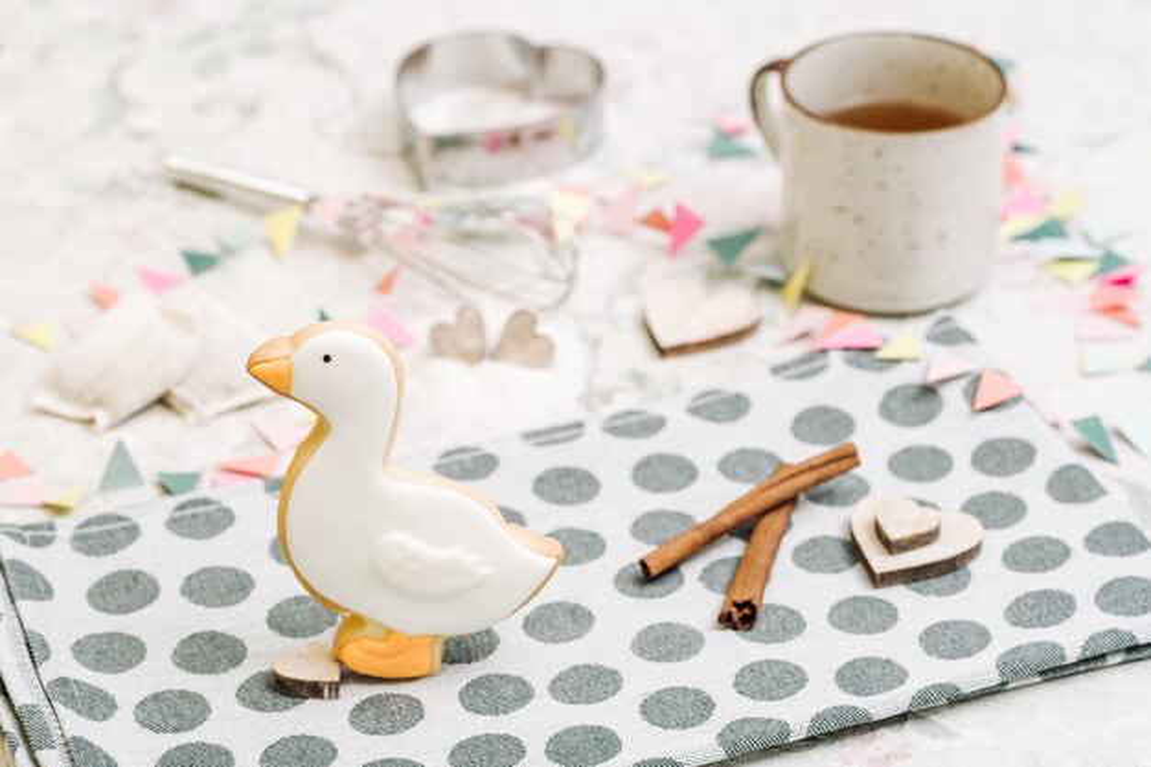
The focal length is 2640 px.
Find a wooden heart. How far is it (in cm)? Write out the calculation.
Position in the image: (920, 558)
Edge pixels: (857, 547), (979, 547)
Span in the image = 979 - 857 = 122 px
Physical span ≈ 3.7 cm
Depth = focal length * physical span / span in the image = 2640 * 3.7 / 122 = 80.1 cm
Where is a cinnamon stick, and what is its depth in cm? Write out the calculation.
Position in the image: (751, 506)
Edge pixels: (640, 569), (854, 447)
Span in the image = sqrt((854 - 640)^2 + (569 - 447)^2) = 246 px
Physical span ≈ 7.6 cm
Depth = focal length * physical span / span in the image = 2640 * 7.6 / 246 = 81.6 cm
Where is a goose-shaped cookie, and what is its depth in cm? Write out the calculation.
Position in the image: (385, 514)
Edge pixels: (293, 337), (451, 635)
Span in the image = sqrt((451 - 293)^2 + (635 - 337)^2) = 337 px
Physical span ≈ 9.6 cm
Depth = focal length * physical span / span in the image = 2640 * 9.6 / 337 = 75.2 cm
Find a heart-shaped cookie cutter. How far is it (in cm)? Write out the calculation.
Position in the image: (510, 76)
Edge pixels: (399, 114), (602, 102)
Span in the image = sqrt((602 - 399)^2 + (114 - 102)^2) = 203 px
Physical span ≈ 7.9 cm
Depth = focal length * physical span / span in the image = 2640 * 7.9 / 203 = 102.7 cm
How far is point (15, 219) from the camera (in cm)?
99.6
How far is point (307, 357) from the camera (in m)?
0.730
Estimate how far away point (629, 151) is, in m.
1.031
